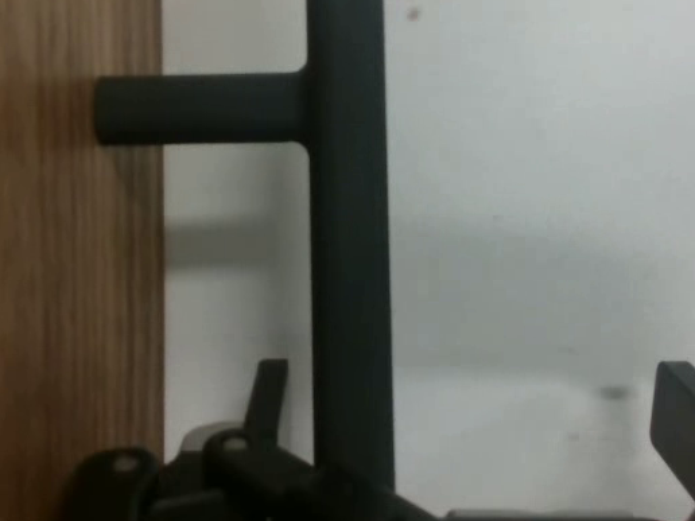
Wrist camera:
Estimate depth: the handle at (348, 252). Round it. 14 cm.
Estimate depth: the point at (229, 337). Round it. 22 cm.
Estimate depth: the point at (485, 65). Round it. 22 cm.
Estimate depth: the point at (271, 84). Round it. 15 cm.
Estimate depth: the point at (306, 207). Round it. 23 cm.
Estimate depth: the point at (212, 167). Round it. 23 cm.
